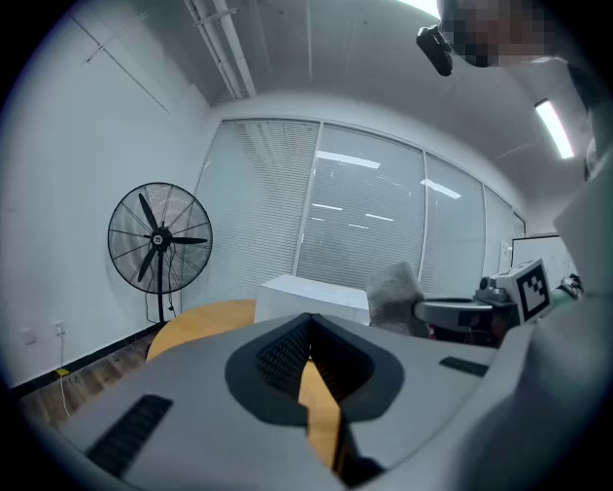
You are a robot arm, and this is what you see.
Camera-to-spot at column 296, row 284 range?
Around 61.8 cm
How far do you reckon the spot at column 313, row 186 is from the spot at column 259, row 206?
Around 46.9 cm
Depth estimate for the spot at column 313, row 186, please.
Around 114.3 cm
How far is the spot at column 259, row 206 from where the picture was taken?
Around 115.9 cm
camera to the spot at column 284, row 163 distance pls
Around 116.4 cm
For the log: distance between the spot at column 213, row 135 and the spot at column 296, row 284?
Around 169.4 cm
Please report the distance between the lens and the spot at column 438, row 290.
Around 104.4 cm
